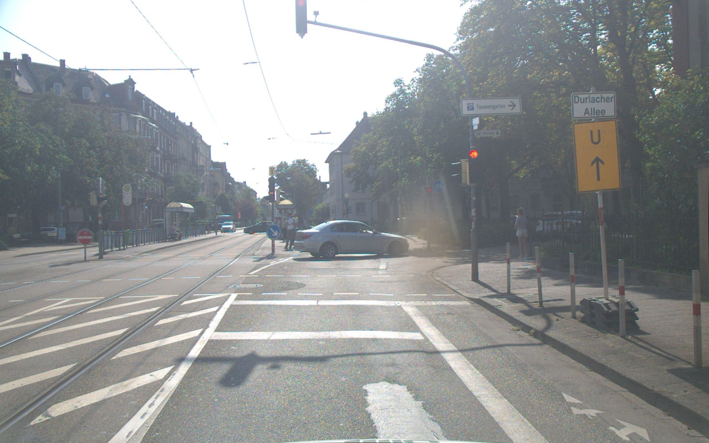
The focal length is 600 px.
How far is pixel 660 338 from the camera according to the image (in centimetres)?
721

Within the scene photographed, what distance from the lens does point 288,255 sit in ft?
86.6

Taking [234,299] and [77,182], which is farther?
[77,182]

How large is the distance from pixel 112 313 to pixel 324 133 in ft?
130

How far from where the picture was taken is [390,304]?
1101cm

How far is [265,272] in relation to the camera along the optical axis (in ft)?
58.2

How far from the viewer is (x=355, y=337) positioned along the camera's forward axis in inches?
311

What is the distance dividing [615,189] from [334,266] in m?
12.9

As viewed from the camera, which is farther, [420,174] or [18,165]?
[18,165]

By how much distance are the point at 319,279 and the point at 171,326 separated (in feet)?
23.4

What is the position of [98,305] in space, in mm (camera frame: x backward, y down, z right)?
(-11331, 1594, -4986)

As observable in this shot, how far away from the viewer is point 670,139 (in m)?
11.2

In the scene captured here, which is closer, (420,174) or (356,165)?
(420,174)

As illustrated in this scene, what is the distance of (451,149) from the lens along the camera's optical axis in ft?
107

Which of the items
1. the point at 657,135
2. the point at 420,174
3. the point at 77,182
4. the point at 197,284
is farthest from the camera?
the point at 77,182

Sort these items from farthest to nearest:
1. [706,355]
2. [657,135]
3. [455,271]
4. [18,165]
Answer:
[18,165] → [455,271] → [657,135] → [706,355]

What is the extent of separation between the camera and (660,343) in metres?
6.80

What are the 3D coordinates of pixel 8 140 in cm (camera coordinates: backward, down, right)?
(-3820, -474, -2253)

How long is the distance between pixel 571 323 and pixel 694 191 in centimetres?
406

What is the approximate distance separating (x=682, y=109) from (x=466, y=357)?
20.0ft

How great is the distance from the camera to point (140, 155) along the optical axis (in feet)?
187

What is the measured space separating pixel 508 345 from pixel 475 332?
0.81m

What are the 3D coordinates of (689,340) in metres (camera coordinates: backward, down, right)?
(-6.83, 1.34, 3.77)
